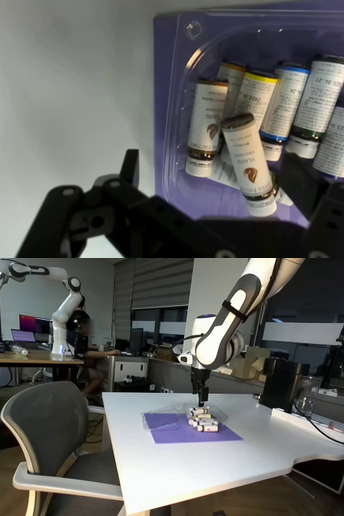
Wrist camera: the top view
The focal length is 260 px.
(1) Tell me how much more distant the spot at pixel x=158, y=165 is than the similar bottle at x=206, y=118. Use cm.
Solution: Estimated 6.8 cm.
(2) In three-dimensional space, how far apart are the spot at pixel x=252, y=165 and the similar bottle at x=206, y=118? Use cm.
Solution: It comes to 4.8 cm.
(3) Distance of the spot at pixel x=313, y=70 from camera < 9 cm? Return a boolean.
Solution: false
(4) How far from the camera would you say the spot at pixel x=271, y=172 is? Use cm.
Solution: The camera is 22.2 cm from the spot at pixel x=271, y=172.
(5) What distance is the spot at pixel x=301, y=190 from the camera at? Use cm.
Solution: I'd say 13.8 cm.
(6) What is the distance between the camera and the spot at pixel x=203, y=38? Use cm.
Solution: 22.0 cm, roughly.
